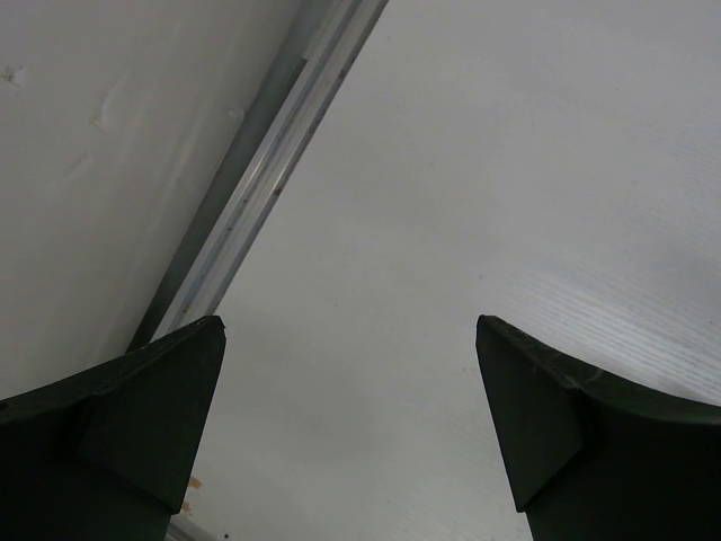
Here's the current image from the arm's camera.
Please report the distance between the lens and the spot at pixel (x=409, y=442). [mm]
332
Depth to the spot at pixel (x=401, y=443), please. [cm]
33
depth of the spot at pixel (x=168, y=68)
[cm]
32
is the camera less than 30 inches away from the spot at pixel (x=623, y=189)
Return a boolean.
True
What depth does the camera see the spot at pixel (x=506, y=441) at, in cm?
12
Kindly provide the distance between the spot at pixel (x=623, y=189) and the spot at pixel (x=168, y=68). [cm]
35
